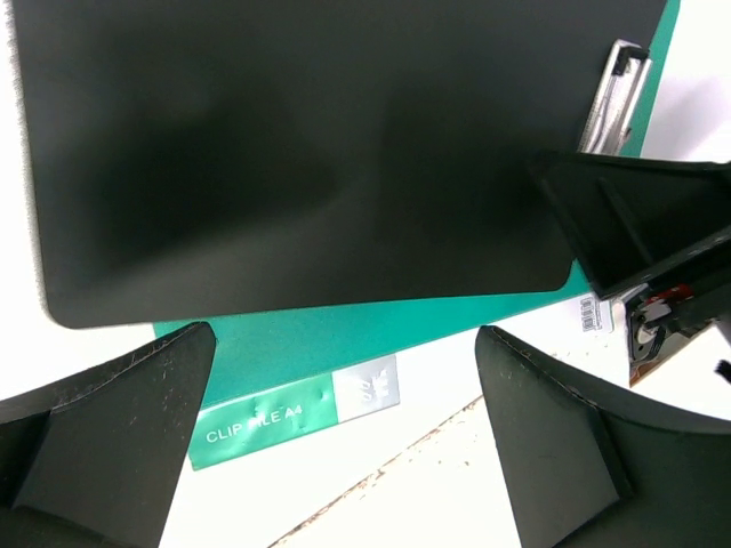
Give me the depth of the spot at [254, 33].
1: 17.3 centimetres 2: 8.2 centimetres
1

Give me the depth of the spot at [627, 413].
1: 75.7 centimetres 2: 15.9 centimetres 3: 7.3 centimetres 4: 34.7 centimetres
3

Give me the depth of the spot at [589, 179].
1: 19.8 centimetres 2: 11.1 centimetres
1

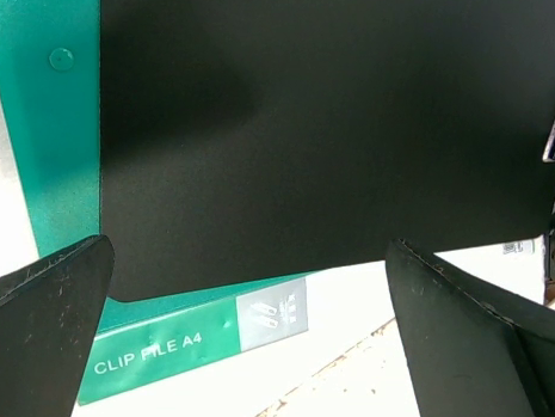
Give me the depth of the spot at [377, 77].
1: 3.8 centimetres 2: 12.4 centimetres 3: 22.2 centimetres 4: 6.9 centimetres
3

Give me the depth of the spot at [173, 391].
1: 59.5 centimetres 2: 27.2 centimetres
2

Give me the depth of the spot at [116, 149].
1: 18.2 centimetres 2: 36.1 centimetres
1

